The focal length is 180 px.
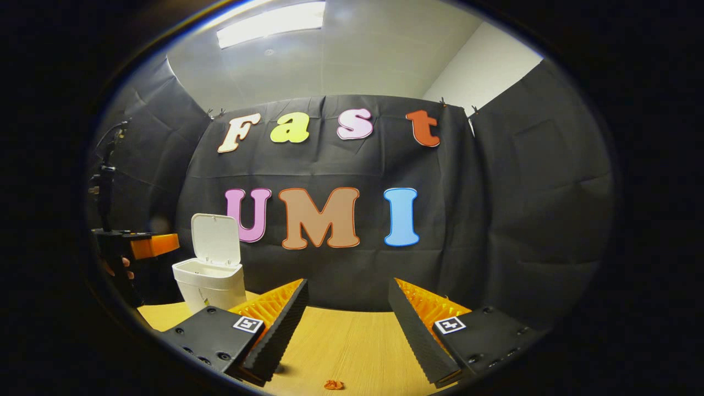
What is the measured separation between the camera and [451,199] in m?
0.755

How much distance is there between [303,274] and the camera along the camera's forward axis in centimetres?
79.2

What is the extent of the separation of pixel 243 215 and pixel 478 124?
1.517m

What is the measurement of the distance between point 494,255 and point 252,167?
1383mm

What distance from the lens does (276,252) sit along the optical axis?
0.811 meters

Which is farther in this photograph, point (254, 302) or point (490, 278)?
point (490, 278)

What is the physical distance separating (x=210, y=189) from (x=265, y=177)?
0.438 metres

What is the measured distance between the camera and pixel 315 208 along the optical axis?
80.9 cm

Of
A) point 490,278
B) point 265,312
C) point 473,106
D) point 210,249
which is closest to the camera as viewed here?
point 265,312

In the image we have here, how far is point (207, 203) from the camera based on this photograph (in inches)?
34.35

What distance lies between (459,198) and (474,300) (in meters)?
0.622

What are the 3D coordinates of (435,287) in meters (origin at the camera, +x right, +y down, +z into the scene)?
(0.411, 0.381, 0.709)

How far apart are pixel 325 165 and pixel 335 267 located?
21.50 inches

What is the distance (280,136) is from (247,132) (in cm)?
30.2

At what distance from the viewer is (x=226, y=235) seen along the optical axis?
1.730ft

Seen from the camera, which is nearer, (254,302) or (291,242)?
(254,302)

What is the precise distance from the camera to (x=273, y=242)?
2.678 feet

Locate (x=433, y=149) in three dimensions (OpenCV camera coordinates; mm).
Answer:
(458, -399, 829)

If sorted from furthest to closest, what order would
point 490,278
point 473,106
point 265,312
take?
point 473,106 > point 490,278 > point 265,312

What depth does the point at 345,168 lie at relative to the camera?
832mm

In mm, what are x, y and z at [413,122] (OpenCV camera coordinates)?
(384, -601, 865)

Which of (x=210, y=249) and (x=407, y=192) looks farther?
(x=407, y=192)

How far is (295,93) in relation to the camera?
1.611m
